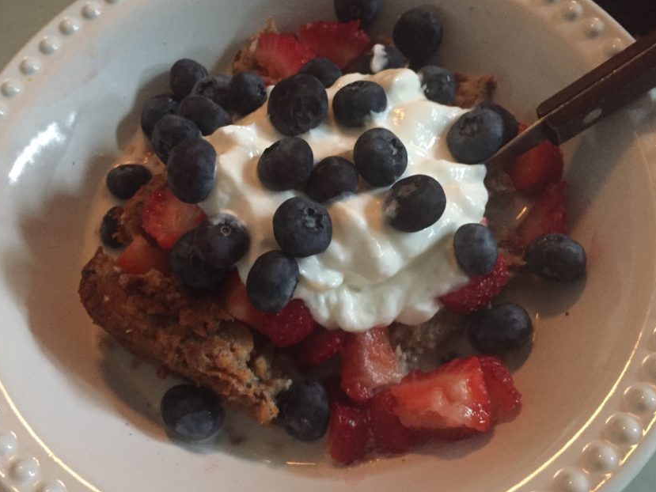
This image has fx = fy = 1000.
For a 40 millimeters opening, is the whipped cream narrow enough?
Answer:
No
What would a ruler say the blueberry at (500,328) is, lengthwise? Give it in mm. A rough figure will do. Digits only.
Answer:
15
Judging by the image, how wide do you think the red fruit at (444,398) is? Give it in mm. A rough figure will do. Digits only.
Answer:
20
